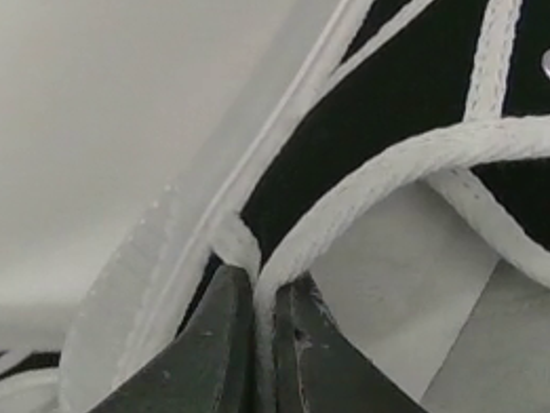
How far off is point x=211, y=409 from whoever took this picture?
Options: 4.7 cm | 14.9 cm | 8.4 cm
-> 8.4 cm
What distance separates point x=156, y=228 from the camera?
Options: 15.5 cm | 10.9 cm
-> 15.5 cm
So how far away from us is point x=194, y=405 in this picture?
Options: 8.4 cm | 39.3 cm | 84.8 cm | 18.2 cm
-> 8.4 cm
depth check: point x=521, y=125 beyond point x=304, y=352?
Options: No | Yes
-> Yes
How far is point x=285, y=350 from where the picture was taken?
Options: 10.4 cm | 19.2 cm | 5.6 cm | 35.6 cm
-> 10.4 cm
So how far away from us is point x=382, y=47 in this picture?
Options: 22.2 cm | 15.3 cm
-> 15.3 cm
